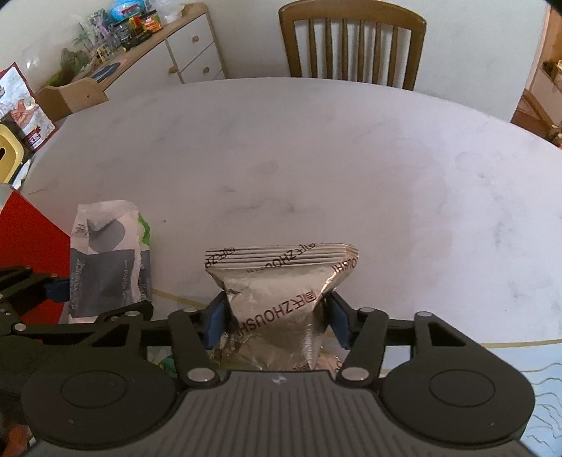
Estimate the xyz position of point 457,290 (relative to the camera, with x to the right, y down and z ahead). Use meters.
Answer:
(0.130, 0.041, 0.152)

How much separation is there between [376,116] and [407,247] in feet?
0.51

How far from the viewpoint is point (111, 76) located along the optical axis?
0.43 meters

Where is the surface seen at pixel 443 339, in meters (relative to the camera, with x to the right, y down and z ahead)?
(0.055, 0.035, 0.069)

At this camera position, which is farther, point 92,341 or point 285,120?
point 285,120

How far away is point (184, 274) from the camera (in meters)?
0.19

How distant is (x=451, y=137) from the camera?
0.729ft

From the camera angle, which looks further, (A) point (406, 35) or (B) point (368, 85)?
(A) point (406, 35)

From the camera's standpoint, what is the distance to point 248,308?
0.11 metres

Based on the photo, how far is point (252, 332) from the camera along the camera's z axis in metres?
0.11

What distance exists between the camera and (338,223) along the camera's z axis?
7.64 inches

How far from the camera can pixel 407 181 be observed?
0.668 feet

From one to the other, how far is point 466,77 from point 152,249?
3.679 feet

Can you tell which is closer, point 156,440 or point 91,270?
point 156,440

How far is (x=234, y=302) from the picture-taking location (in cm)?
11.2

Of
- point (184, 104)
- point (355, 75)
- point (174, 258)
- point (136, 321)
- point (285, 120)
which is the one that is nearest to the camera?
point (136, 321)

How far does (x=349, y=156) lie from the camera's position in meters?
0.23

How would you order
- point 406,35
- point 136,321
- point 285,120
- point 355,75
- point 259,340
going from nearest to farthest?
1. point 136,321
2. point 259,340
3. point 285,120
4. point 406,35
5. point 355,75

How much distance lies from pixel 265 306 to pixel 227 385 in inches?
2.31

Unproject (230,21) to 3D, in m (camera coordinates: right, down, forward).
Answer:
(-0.170, -0.777, 0.720)

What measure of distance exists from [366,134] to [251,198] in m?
0.13

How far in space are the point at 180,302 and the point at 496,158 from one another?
33.7cm

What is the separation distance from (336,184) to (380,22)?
70.9 centimetres
